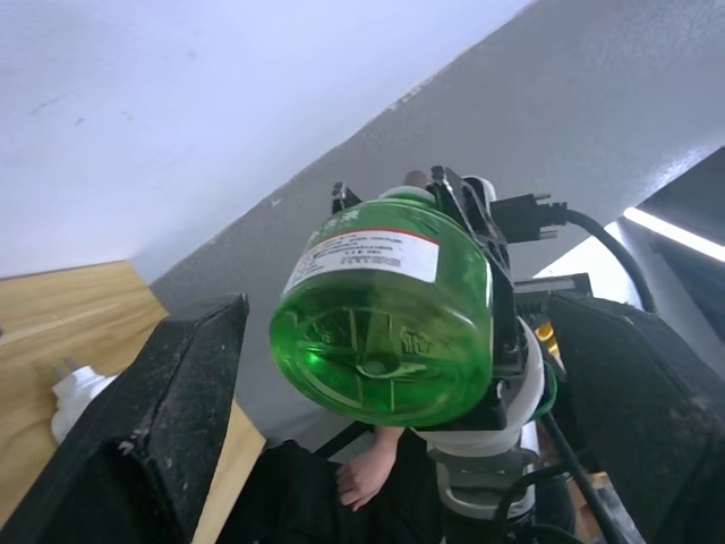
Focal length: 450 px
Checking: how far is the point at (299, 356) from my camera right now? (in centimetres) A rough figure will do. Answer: around 10 centimetres
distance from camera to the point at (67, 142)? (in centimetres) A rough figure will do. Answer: around 27 centimetres
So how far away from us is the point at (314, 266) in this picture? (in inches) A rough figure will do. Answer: around 4 inches
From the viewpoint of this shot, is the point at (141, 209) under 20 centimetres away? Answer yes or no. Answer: no
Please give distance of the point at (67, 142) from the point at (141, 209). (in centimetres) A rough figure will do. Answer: around 18 centimetres
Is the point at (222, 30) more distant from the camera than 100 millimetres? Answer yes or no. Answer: yes
